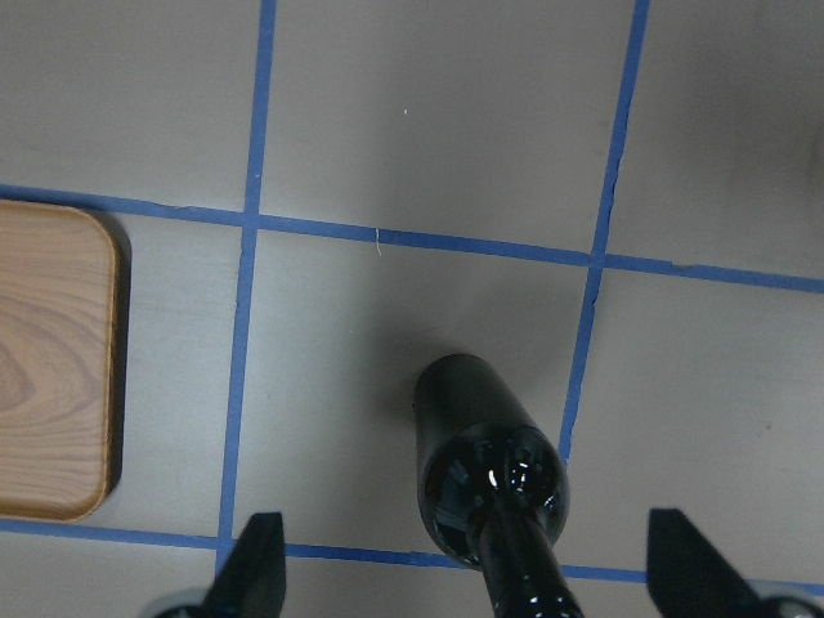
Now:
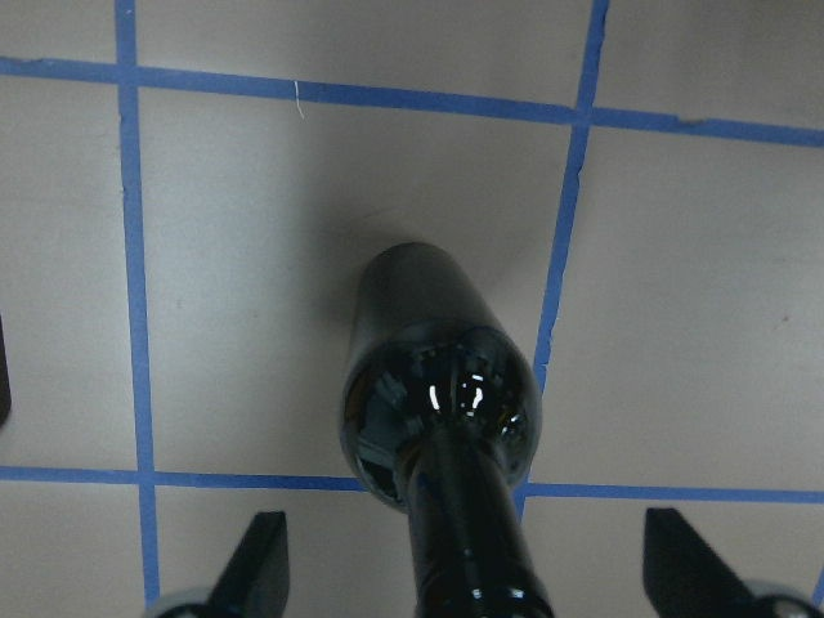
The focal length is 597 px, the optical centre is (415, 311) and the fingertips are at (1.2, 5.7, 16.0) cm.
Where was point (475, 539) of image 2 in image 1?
[530, 569]
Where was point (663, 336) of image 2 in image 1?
[666, 438]
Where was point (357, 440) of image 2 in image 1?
[435, 510]
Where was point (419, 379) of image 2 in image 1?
[480, 465]
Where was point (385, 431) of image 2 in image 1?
[458, 503]
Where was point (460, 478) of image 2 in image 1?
[516, 535]
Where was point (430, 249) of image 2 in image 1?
[476, 360]
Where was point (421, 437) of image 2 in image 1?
[486, 507]
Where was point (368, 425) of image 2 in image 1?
[444, 498]
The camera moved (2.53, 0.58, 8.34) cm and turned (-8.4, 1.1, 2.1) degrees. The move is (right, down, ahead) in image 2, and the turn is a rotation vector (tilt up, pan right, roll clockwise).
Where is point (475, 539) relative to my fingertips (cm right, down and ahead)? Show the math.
Match in image 1: (530, 569)
Lens distortion: small
With the camera's turn undone = (530, 569) rotated by (8.4, -1.1, -2.1) degrees = (520, 466)
Shift in y = 466 - 539 = -73 px
Pixels from centre = 466 - 311 = 155 px
Depth = (focal length * move down - pixels from centre * move ahead) / shift = (597 * 0.58 - 155 * 8.34) / (-73) = (346.26 - 1292.7) / (-73) = -946.44 / (-73) = 13.0 cm
Right of the camera = (x - centre x) * depth / focal length = (475 - 415) * 13.0 / 597 = 1.3 cm
Down from the camera = (y - centre y) * depth / focal length = (539 - 311) * 13.0 / 597 = 5.0 cm
Offset = (right, down, depth) - fingertips = (1.3, 5.0, 13.0) - (1.2, 5.7, 16.0) = (0.1, -0.7, -3.0) cm
Is that point where the fingertips would close? maybe
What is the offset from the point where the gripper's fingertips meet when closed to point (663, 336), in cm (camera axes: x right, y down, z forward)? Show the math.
Match in image 1: (666, 438)
Lens distortion: small
With the camera's turn undone = (666, 438) rotated by (8.4, -1.1, -2.1) degrees = (651, 339)
Shift in x = 651 - 663 = -12 px
Pixels from centre = 651 - 415 = 236 px
Depth = (focal length * move right - pixels from centre * move ahead) / shift = (597 * 2.53 - 236 * 8.34) / (-12) = (1510.41 - 1968.24) / (-12) = -457.83 / (-12) = 38.2 cm
Right of the camera = (x - centre x) * depth / focal length = (663 - 415) * 38.2 / 597 = 15.9 cm
Down from the camera = (y - centre y) * depth / focal length = (336 - 311) * 38.2 / 597 = 1.6 cm
Offset = (right, down, depth) - fingertips = (15.9, 1.6, 38.2) - (1.2, 5.7, 16.0) = (14.7, -4.1, 22.2) cm
Is that point where the fingertips would close? no
